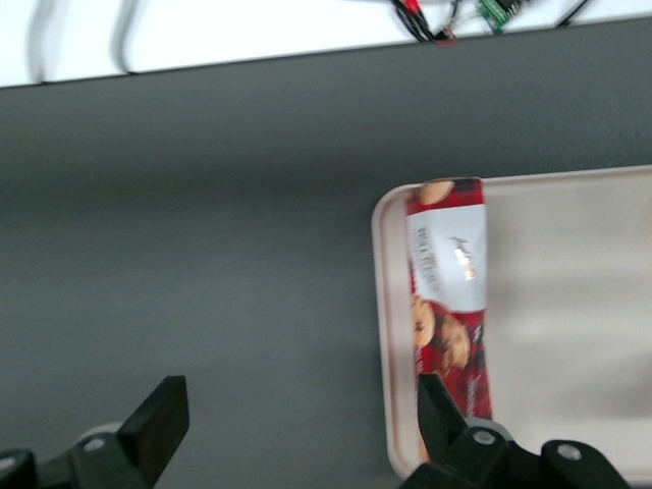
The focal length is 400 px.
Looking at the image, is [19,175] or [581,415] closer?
[581,415]

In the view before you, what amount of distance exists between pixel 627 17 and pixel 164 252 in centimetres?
45.6

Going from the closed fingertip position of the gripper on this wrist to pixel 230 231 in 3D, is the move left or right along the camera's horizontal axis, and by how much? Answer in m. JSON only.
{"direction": "left", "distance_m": 0.079}

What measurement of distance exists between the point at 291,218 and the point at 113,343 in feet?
0.693

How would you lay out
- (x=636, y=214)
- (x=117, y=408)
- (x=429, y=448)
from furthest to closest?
(x=117, y=408) > (x=636, y=214) > (x=429, y=448)

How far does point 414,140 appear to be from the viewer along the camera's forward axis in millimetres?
352

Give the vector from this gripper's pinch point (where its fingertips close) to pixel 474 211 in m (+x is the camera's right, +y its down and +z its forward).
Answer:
(0.108, -0.078, 0.097)

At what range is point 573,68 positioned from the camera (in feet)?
1.115

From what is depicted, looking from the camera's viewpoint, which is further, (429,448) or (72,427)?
(72,427)

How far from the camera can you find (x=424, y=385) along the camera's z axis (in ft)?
0.444

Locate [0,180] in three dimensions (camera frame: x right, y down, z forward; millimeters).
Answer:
(-325, -68, 389)

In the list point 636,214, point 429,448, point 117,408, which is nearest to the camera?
point 429,448

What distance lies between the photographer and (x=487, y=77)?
34.6 cm

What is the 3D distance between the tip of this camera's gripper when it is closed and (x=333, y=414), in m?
0.219

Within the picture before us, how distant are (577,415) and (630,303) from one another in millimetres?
107

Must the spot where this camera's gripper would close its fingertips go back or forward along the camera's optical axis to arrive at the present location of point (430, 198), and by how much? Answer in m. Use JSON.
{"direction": "forward", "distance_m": 0.105}

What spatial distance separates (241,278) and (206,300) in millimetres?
40

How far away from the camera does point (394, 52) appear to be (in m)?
0.354

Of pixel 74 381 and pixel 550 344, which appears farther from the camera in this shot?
pixel 74 381

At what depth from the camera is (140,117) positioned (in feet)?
1.234

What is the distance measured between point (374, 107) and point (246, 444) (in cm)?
33.2

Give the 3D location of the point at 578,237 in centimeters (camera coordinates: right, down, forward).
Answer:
(21.5, -1.0, 33.9)

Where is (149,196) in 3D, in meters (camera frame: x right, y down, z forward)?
(-0.171, -0.051, 0.375)

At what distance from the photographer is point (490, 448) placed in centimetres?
9.8

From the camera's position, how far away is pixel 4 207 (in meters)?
0.389

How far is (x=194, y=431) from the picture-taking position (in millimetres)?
371

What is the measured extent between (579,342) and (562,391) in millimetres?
45
